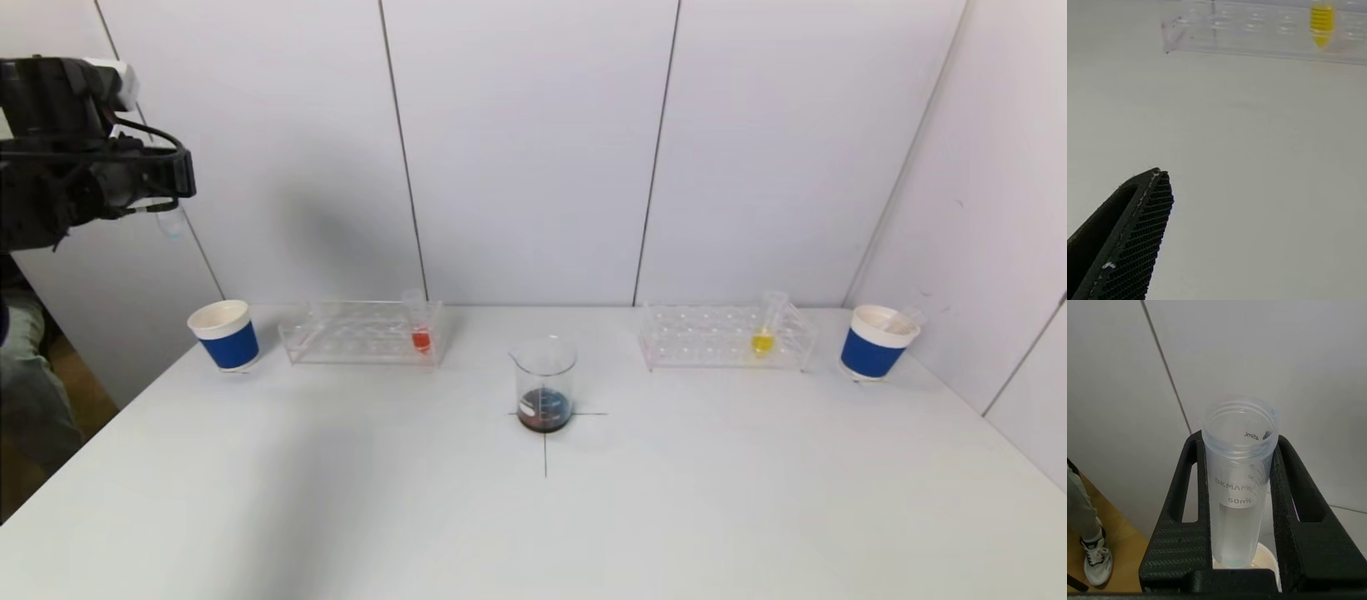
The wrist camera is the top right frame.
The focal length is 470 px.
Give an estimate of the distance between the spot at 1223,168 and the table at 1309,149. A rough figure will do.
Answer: 7 cm.
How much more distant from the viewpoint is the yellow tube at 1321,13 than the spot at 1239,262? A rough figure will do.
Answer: 22 cm.
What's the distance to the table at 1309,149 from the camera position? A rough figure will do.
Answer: 38 cm.
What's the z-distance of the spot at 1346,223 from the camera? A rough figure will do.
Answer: 30 cm.
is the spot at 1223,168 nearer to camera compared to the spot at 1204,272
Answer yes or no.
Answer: No.
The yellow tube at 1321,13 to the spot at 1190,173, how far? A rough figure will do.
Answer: 25 cm.
